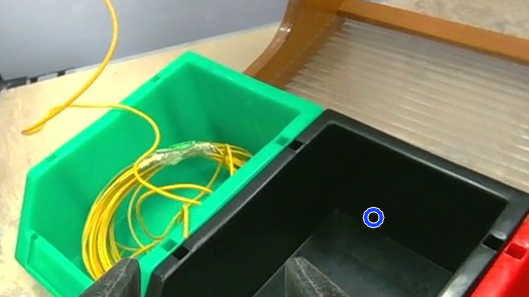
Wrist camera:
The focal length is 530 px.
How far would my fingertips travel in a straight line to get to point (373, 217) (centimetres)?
20.3 cm.

